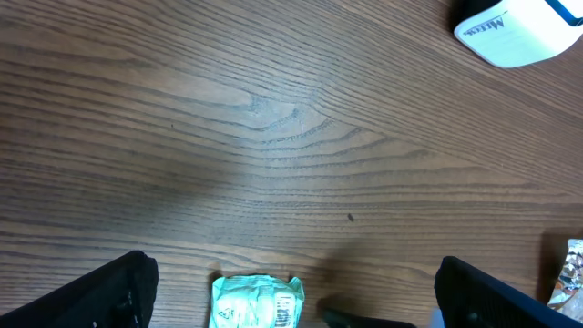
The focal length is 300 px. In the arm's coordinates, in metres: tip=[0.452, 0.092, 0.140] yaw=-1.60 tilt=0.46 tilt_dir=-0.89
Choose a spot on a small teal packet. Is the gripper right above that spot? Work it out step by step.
Small teal packet: pixel (256, 302)
Going straight down, the gripper lands at: (225, 178)
Error right in the image ~ 0.019 m
Error up in the image ~ -0.097 m
Image right, in the arm's axes = (cos(yaw), sin(yaw)) = (cos(-1.60), sin(-1.60)) = (-0.029, -1.000)
Image up, in the arm's axes = (-sin(yaw), cos(yaw)) = (1.000, -0.029)
Move = error right * image right + error up * image up = 0.019 * (-0.029, -1.000) + (-0.097) * (1.000, -0.029) = (-0.098, -0.016) m
Goal = tip + move = (0.452, 0.092) + (-0.098, -0.016) = (0.354, 0.076) m
Length of the move = sqrt((-0.098)**2 + (-0.016)**2) = 0.099 m
Lined up (within 0.02 m)? 0.099 >= 0.02, so no
